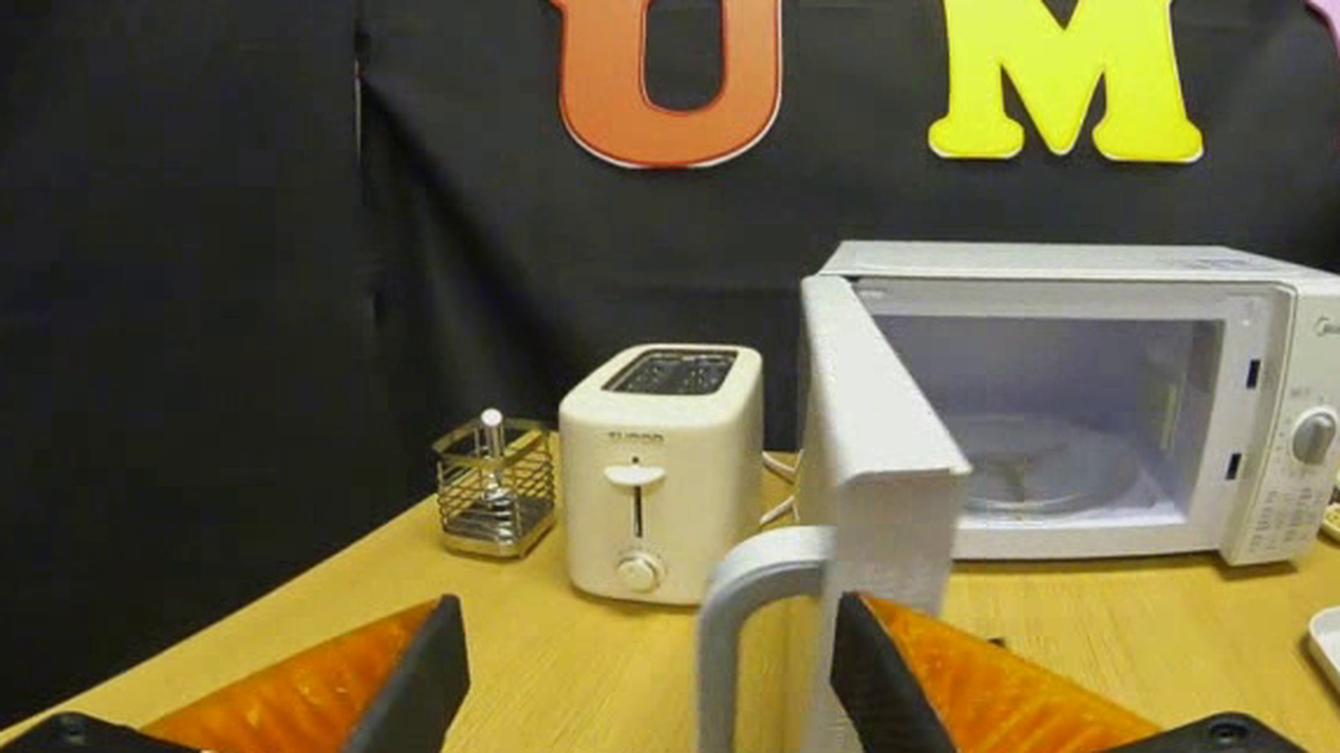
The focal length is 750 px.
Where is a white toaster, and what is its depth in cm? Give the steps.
Position in the image: (660, 412)
Endpoints: (562, 474), (758, 474)
Apparent size = 758 - 562 = 196 px
Physical size: about 12.4 cm
Depth = focal length * physical size / apparent size = 750 * 12.4 / 196 = 47.4 cm
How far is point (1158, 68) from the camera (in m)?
0.718
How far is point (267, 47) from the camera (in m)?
0.744
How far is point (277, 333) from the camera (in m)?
0.781
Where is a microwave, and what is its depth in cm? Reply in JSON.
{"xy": [1128, 370], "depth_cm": 57.2}
